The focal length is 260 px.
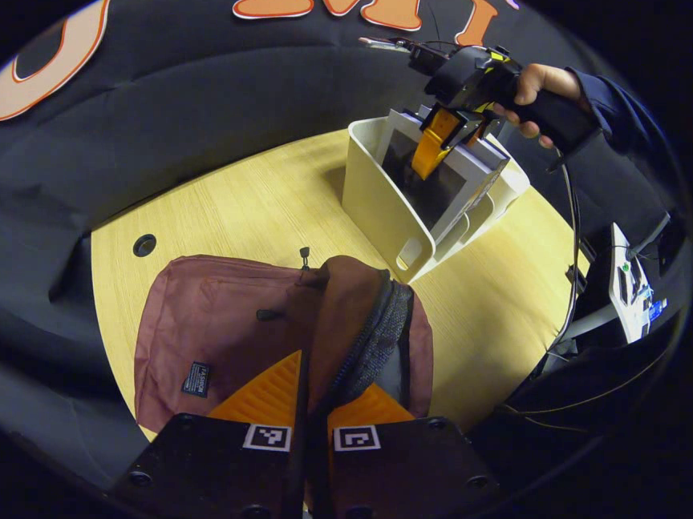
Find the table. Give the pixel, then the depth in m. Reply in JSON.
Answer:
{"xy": [243, 211], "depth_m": 0.439}

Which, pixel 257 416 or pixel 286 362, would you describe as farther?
pixel 286 362

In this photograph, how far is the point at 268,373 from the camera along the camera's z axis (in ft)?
0.361

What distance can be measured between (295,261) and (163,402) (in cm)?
30.7

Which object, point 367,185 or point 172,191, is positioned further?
point 172,191

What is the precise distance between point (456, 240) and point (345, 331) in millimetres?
316

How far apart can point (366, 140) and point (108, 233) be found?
55.0cm

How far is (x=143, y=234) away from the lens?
380 mm

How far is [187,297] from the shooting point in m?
0.273

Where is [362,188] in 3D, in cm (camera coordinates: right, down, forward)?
(2.8, -12.3, 38.2)

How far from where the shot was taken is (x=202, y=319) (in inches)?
10.69

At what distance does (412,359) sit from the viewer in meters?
0.313

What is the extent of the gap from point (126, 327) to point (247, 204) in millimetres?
339

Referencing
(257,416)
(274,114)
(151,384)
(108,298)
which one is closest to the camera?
(257,416)

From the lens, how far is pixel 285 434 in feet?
0.209

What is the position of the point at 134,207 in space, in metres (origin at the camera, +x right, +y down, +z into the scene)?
(-0.449, -0.129, 0.401)

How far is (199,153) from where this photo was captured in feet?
1.250

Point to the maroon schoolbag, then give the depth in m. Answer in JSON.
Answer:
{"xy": [211, 340], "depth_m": 0.264}

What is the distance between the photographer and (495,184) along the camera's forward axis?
414mm
